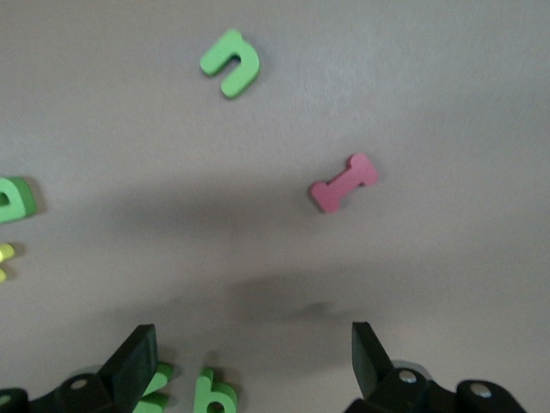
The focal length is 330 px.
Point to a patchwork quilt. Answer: I'd need a view that shows the patchwork quilt, and this one doesn't.
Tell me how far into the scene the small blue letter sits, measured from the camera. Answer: I don't see any small blue letter in this image.
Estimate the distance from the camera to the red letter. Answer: Approximately 0.163 m
